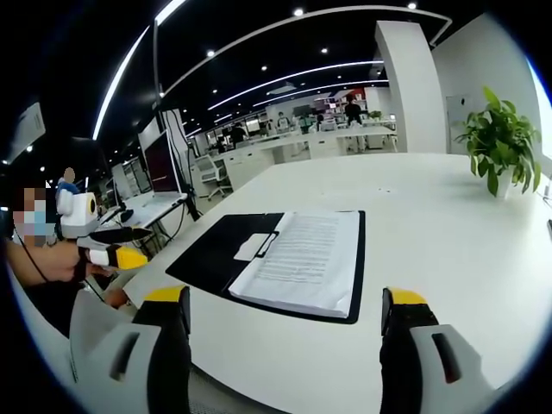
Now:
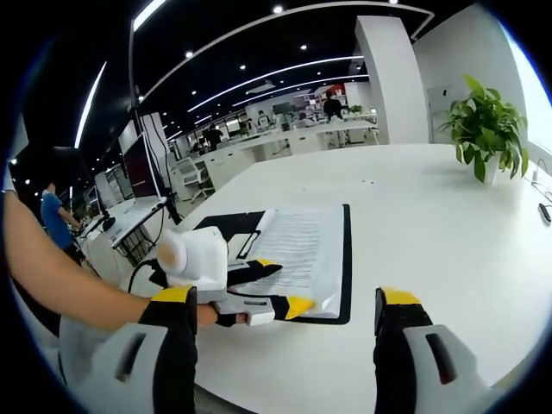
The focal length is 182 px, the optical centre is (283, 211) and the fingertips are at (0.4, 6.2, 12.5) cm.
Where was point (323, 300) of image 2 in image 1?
[334, 298]
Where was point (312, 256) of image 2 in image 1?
[327, 257]
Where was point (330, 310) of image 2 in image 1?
[340, 309]
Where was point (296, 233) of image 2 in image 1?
[312, 235]
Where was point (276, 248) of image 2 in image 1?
[293, 249]
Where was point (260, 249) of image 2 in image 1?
[278, 249]
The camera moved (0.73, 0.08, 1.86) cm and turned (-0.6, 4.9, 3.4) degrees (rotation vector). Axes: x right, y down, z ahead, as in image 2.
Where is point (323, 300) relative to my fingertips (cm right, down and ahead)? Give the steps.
Same point in image 1: (334, 298)
Lens distortion: too large to triangulate
Estimated depth: about 22.8 cm
Right of the camera: about 5.5 cm
Down from the camera: about 12.4 cm
Offset = (right, down, depth) - fingertips = (5.5, 12.4, 22.8) - (0.4, 6.2, 12.5) = (5.1, 6.2, 10.3) cm
Is that point where the fingertips would close? no
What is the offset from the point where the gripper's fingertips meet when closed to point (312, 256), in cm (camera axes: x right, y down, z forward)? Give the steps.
Same point in image 1: (327, 257)
Lens distortion: small
With the camera's turn undone = (327, 257) rotated by (0.6, -4.9, -3.4) degrees = (313, 252)
Disparity in y = 252 - 256 = -4 px, too small to triangulate
Estimated depth: about 31.6 cm
Right of the camera: about 5.3 cm
Down from the camera: about 8.1 cm
Offset = (right, down, depth) - fingertips = (5.3, 8.1, 31.6) - (0.4, 6.2, 12.5) = (4.9, 1.9, 19.1) cm
Is that point where the fingertips would close? no
